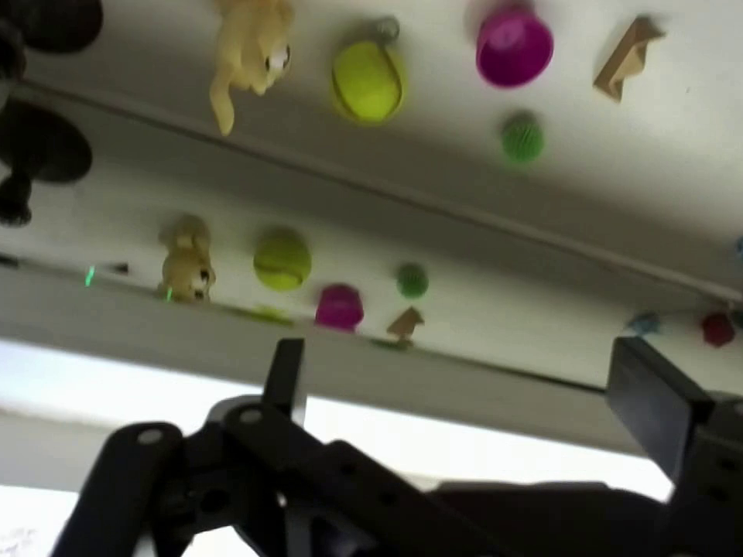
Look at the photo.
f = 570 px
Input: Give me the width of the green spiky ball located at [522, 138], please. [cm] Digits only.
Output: 4.0
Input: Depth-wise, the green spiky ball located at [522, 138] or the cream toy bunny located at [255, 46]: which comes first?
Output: cream toy bunny
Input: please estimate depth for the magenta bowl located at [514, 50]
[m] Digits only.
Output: 0.445
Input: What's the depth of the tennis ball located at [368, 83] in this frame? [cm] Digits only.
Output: 43.5
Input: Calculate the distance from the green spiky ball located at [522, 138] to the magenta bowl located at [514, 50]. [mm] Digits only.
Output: 96
